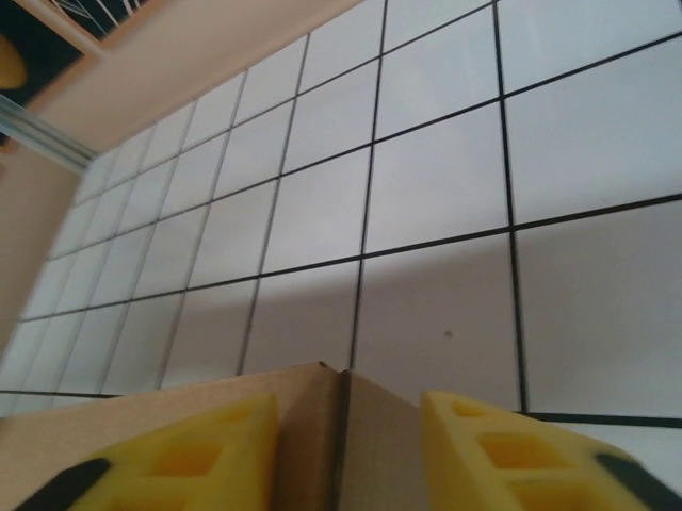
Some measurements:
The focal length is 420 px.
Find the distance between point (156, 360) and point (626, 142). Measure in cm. Looks like 39.0 cm.
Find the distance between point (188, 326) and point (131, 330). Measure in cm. Looks like 9.5 cm.
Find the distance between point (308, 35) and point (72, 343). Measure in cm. Looks like 45.1 cm.
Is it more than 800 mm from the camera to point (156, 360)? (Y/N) N
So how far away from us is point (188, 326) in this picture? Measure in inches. It's roughly 14.8 in from the lens.
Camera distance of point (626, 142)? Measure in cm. Its depth is about 21.9 cm.
